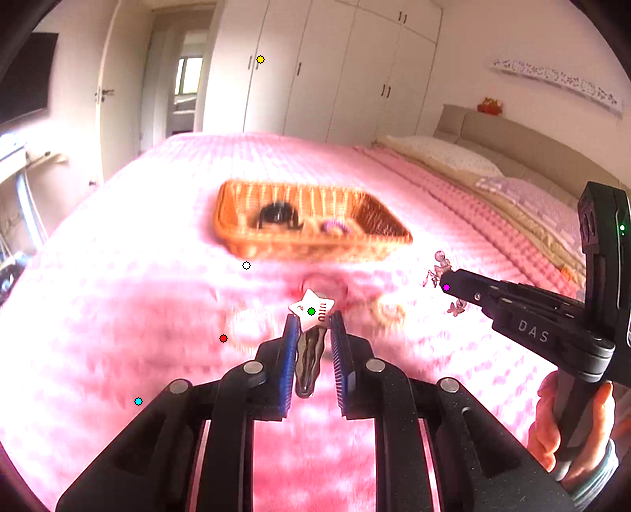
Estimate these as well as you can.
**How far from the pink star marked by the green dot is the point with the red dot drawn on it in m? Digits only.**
0.136

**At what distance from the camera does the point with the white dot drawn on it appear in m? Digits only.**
0.313

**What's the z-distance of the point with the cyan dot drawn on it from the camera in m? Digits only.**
0.136

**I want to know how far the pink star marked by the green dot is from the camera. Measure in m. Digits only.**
0.123

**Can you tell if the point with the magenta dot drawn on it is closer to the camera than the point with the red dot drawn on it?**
yes

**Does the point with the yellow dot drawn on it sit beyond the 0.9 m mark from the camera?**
yes

